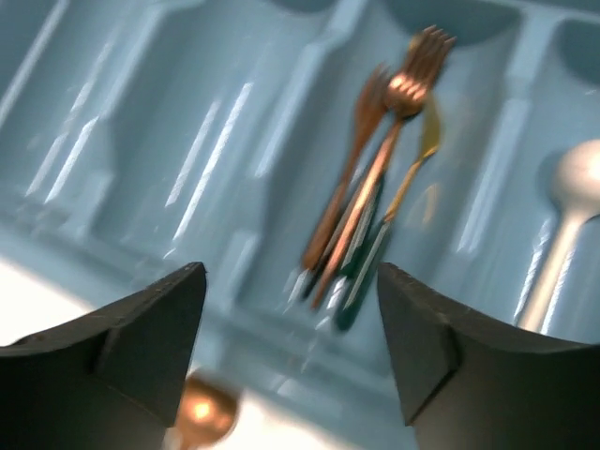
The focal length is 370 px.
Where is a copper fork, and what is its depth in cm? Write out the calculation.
Pixel: (369, 110)
Edges: (302, 265), (386, 70)
Size in the image = √((386 − 302)² + (265 − 70)²) = 212 px
Real size ≈ 15.5 cm
Distance = focal length × real size ÷ size in the image = 370 × 15.5 ÷ 212 = 27.1 cm
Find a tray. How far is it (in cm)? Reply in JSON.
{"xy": [175, 130], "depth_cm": 28.0}
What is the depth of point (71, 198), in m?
0.29
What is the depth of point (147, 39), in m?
0.25
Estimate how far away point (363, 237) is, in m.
0.25
